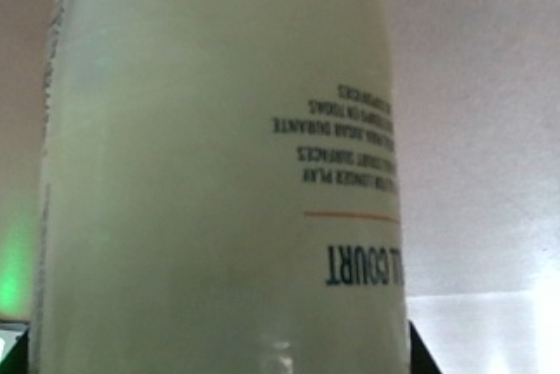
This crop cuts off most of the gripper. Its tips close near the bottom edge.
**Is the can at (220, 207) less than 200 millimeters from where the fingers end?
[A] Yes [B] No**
[A]

